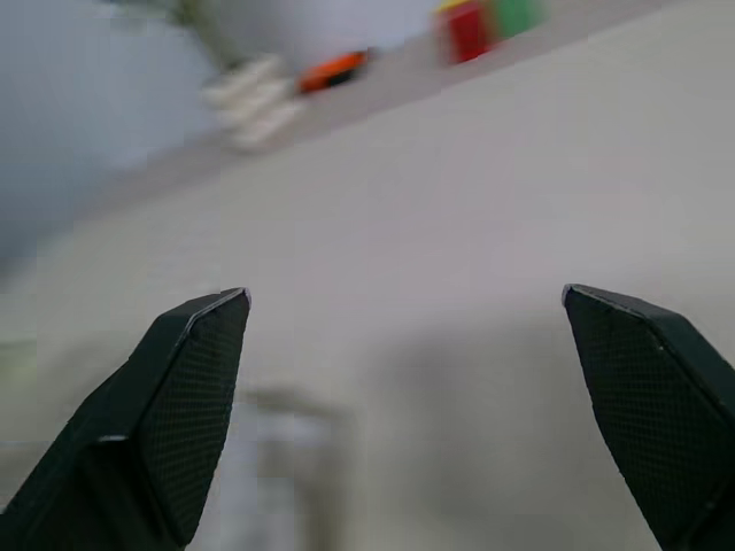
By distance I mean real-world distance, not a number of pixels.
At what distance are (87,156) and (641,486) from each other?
101.2 centimetres

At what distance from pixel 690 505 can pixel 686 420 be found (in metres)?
0.01

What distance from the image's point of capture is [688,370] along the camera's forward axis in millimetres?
64

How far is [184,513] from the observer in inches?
2.64

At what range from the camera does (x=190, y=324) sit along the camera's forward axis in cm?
7.3

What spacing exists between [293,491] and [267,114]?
44.4 centimetres

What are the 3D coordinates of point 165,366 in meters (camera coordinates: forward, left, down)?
(0.065, 0.028, 0.013)

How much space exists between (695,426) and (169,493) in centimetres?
7.3

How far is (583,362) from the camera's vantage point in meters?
0.09

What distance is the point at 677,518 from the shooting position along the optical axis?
0.214 ft

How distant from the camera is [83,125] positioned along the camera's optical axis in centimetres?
83.0

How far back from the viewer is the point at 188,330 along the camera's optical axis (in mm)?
72

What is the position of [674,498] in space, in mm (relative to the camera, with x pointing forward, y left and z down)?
(66, -45, 33)

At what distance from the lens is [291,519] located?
167 mm

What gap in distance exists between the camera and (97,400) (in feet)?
0.20

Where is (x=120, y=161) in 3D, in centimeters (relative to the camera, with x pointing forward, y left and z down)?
(85.8, 46.3, -21.7)
